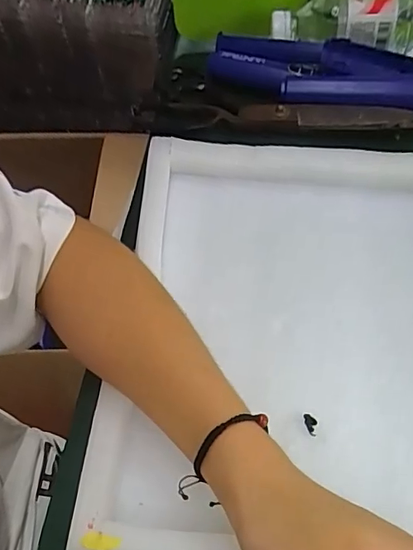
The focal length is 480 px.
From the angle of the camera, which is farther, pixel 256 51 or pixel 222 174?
pixel 256 51

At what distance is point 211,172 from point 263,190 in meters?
0.05

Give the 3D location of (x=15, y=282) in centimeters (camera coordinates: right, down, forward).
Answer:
(-12.2, 0.8, 31.8)

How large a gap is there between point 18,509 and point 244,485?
34.9 centimetres

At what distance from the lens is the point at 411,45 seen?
1.919ft

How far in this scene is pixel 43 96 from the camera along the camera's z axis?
95.3 centimetres

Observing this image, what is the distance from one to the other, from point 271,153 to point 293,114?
8.7 cm

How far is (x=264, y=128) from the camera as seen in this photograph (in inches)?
20.75

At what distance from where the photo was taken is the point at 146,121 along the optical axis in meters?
0.94

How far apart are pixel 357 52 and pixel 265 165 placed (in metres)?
0.18

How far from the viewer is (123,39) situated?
2.829 ft

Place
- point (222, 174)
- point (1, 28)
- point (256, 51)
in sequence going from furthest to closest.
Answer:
point (1, 28) > point (256, 51) > point (222, 174)

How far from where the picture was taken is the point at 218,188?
1.504ft

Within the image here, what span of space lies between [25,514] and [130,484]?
0.786ft

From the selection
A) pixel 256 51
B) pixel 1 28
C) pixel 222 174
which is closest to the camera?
pixel 222 174

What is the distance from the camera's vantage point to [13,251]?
312 mm

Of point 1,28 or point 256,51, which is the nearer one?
point 256,51

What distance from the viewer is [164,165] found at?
1.532 feet

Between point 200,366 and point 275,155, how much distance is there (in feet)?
0.81

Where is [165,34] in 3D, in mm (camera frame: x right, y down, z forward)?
(-57, -339, 816)

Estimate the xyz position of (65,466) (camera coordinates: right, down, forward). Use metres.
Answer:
(-0.158, 0.215, 0.506)

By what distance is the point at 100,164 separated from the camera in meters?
0.94
